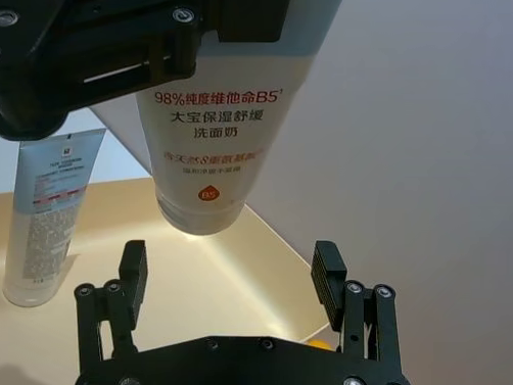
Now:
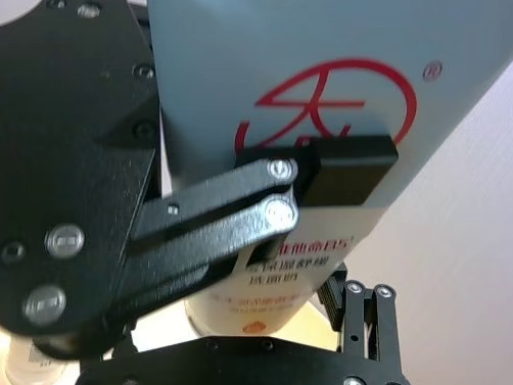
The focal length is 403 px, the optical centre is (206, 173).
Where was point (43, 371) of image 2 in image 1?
[36, 288]
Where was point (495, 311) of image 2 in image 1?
[449, 243]
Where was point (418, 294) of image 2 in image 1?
[384, 231]
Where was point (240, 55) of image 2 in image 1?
out of view
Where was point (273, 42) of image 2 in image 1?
out of view
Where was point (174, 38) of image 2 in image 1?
out of view
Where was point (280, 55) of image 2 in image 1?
out of view
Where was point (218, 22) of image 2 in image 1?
out of view
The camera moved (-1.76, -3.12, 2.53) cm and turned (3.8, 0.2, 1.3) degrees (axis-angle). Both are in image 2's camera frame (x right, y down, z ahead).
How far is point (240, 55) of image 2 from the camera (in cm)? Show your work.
Match in image 1: out of view, so can't triangulate
Depth ≈ 7.2 cm
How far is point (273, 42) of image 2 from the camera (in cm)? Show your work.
Match in image 1: out of view, so can't triangulate
Depth ≈ 7.1 cm
